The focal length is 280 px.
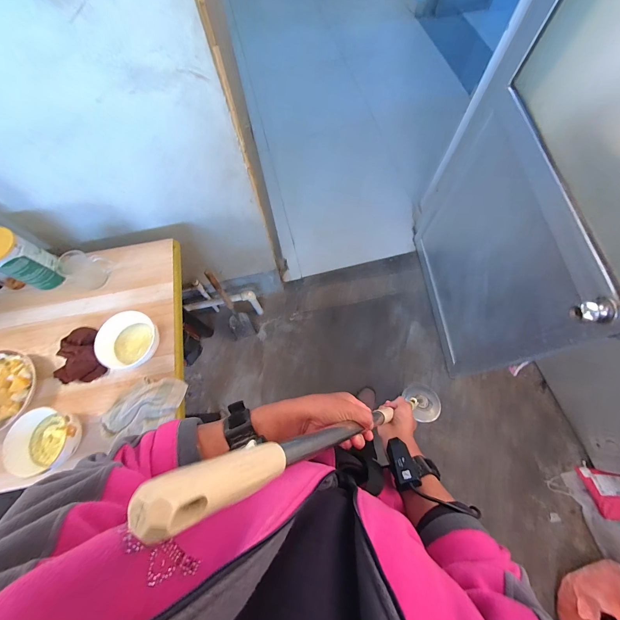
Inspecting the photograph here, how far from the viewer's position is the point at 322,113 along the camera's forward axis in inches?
84.10

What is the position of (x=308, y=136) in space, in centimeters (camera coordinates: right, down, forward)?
(-0.7, -120.7, 193.4)

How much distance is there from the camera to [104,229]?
34.31 inches

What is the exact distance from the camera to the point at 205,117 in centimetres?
63.1

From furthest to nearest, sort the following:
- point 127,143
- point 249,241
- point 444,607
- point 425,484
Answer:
point 249,241, point 127,143, point 425,484, point 444,607

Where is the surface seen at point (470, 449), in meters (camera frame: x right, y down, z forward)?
(0.701, 0.605, 1.216)

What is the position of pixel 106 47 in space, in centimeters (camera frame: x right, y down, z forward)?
(-36.7, -47.5, 51.0)

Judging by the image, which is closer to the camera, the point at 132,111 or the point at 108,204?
the point at 132,111

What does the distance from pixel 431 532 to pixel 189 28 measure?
2.889ft

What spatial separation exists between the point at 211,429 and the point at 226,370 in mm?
1060

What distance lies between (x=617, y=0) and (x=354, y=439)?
100.1 cm

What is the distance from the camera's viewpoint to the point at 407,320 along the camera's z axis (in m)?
1.410

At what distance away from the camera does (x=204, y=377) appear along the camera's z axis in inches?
53.48

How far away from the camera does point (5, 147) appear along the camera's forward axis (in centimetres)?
63.8

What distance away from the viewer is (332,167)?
1.919 m

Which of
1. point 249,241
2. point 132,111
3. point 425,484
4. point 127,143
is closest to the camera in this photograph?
point 425,484

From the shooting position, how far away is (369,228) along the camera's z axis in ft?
6.181

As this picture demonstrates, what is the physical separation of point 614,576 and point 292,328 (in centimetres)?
147.8

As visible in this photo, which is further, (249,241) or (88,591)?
(249,241)

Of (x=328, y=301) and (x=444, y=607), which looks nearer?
(x=444, y=607)

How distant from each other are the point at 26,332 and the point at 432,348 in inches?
58.82

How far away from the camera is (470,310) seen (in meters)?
1.112

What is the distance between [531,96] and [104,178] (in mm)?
1168
